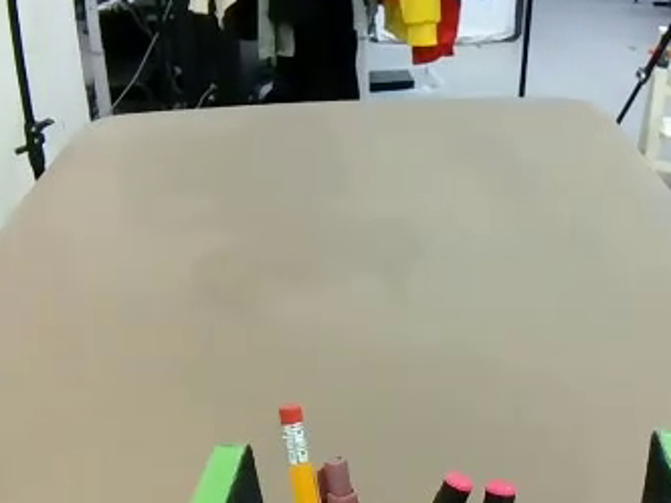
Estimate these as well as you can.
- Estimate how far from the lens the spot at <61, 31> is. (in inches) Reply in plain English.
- Looking through the camera, the spot at <61, 31> is about 76in away.
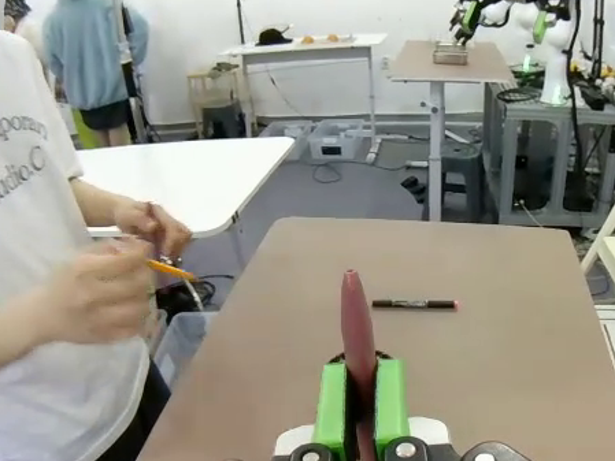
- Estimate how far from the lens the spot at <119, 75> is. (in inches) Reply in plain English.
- Looking through the camera, the spot at <119, 75> is about 105in away.
